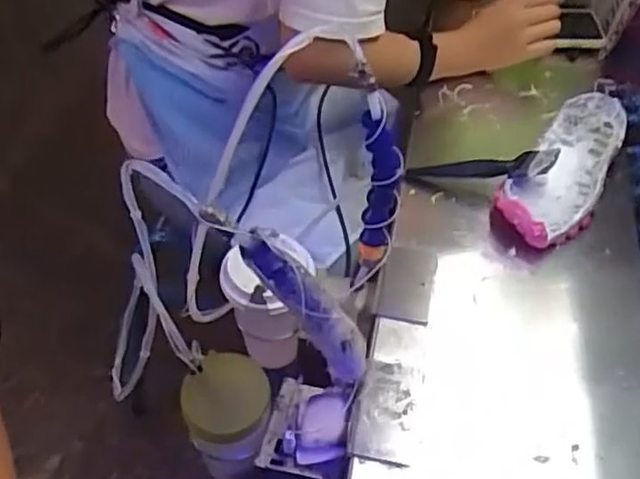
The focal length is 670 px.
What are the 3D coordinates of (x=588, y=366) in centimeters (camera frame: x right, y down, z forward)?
(23.3, 11.0, 57.6)

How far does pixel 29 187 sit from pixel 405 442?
1593 millimetres

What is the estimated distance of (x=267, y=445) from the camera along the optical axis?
0.56 metres

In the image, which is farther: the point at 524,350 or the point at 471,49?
the point at 471,49

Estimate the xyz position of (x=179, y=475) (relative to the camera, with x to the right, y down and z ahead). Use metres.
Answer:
(-0.277, 0.466, 1.300)

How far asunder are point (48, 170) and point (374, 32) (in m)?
1.32

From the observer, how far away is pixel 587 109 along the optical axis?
2.601 ft

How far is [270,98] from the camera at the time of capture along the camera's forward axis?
841 mm

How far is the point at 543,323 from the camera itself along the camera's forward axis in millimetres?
605

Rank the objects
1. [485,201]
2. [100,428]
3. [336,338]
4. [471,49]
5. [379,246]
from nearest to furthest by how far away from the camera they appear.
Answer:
[336,338] → [379,246] → [485,201] → [471,49] → [100,428]

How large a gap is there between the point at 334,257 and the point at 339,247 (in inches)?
0.59

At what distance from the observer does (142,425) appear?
4.511 feet

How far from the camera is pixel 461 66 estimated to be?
2.835 feet

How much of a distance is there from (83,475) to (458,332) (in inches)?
39.69

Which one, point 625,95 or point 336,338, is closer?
point 336,338

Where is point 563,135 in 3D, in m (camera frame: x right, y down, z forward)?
(0.272, -0.116, 0.756)

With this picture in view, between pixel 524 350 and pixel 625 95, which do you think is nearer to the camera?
pixel 524 350

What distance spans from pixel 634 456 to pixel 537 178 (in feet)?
0.97

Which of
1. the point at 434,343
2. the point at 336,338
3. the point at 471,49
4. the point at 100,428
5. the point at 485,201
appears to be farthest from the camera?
the point at 100,428

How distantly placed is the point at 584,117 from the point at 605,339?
30.7 centimetres

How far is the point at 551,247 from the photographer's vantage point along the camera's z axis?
0.66m

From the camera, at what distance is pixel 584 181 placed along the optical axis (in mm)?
715

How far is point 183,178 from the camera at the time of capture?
894mm
